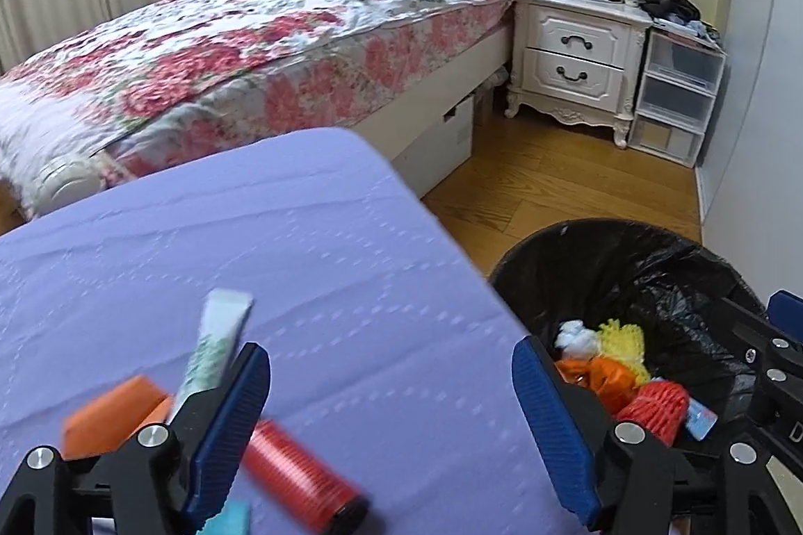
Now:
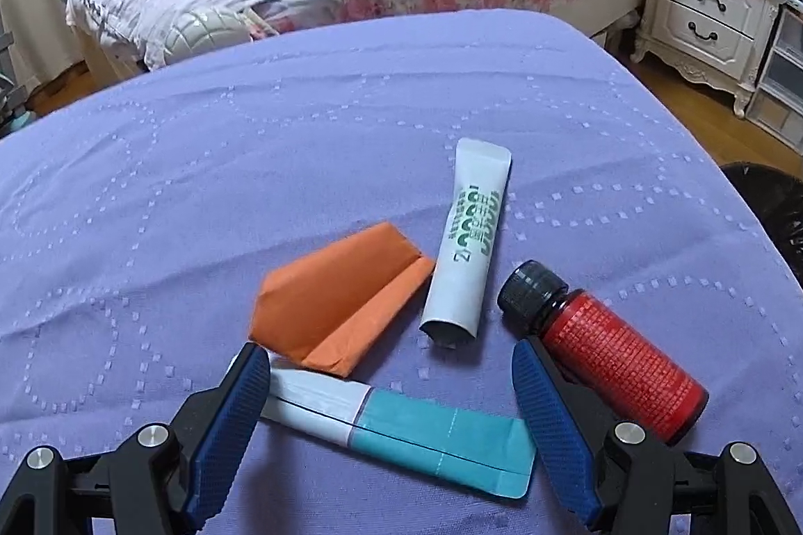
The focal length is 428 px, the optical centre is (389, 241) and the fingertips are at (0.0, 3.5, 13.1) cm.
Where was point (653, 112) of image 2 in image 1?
[404, 222]
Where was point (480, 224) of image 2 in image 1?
[203, 369]
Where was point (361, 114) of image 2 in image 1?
[150, 272]
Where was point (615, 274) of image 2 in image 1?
[317, 397]
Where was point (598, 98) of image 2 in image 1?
[349, 220]
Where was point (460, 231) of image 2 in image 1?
[188, 377]
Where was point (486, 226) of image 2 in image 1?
[210, 370]
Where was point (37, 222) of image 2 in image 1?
out of view
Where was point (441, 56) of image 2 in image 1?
[221, 203]
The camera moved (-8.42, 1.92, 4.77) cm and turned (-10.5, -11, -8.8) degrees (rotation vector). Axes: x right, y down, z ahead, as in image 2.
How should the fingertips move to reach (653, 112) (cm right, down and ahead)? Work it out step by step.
Same point in image 1: (404, 222)
Lens distortion: too large to triangulate
Estimated depth ≈ 19.5 cm
Right of the camera ≈ 14.6 cm
Down from the camera ≈ -7.1 cm
Offset = (right, down, depth) - fingertips = (14.6, -7.1, 19.5) - (0.0, 3.5, 13.1) = (14.6, -10.6, 6.4) cm
If I closed now, would that point be between the fingertips? no
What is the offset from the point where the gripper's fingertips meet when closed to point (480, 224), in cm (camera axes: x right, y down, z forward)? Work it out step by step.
Same point in image 1: (203, 369)
Lens distortion: too large to triangulate
Estimated depth ≈ 14.3 cm
Right of the camera = (x - centre x) · depth / focal length = (480 - 389) · 14.3 / 428 = 3.0 cm
Down from the camera = (y - centre y) · depth / focal length = (224 - 241) · 14.3 / 428 = -0.6 cm
Offset = (right, down, depth) - fingertips = (3.0, -0.6, 14.3) - (0.0, 3.5, 13.1) = (3.0, -4.1, 1.2) cm
If I closed now, would that point be between the fingertips? no
